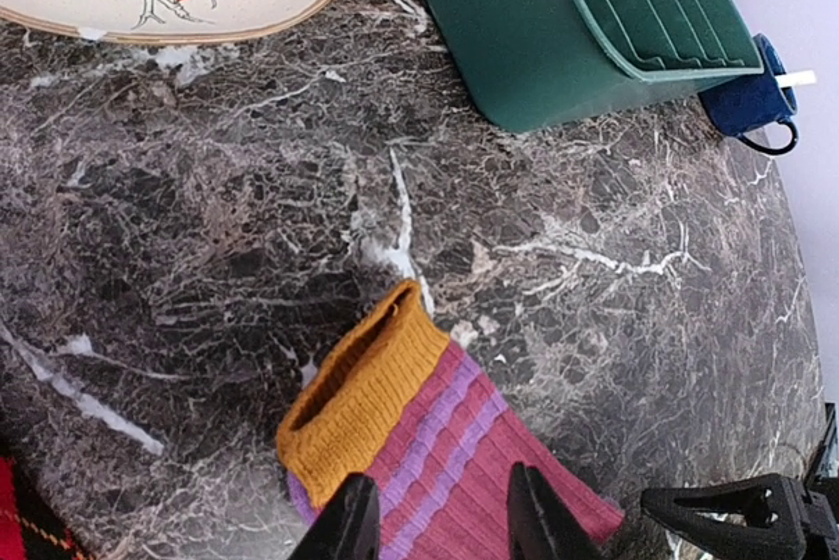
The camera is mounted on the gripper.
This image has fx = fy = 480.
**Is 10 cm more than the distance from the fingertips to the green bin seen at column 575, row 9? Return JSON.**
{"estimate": false}

